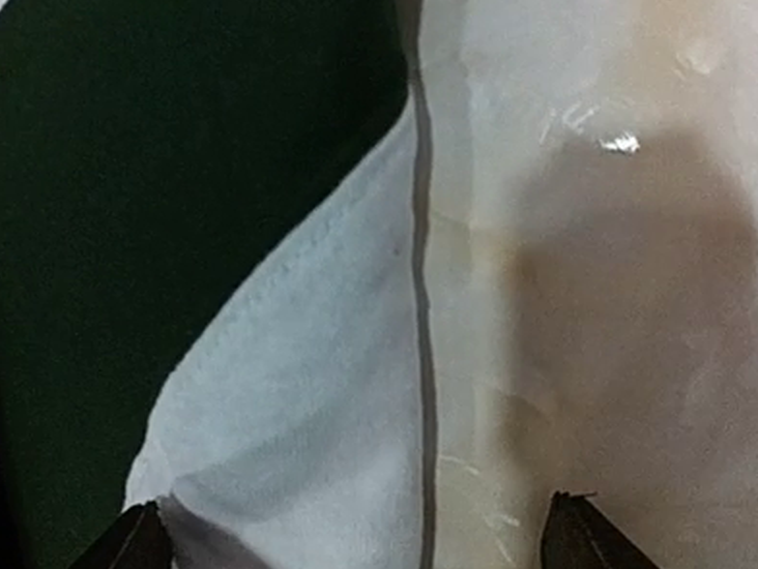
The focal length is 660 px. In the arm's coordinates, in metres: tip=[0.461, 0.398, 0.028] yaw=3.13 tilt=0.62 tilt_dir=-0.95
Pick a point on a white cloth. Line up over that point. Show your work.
White cloth: pixel (308, 376)
Where the gripper would land: (356, 538)
Gap right in the picture ≈ -0.004 m
Gap up in the picture ≈ 0.028 m
Picture right, in the arm's axes = (cos(yaw), sin(yaw)) = (cos(3.13), sin(3.13)) = (-1.000, 0.012)
Picture up, in the arm's axes = (-sin(yaw), cos(yaw)) = (-0.012, -1.000)
Move = gap right × picture right + gap up × picture up = -0.004 × (-1.000, 0.012) + 0.028 × (-0.012, -1.000) = (0.004, -0.028) m
New position = tip + move = (0.461, 0.398) + (0.004, -0.028) = (0.465, 0.370) m
Distance to move = √(0.004² + (-0.028)²) = 0.028 m
Lined up already (within 0.02 m)? 0.028 ≥ 0.02, so no
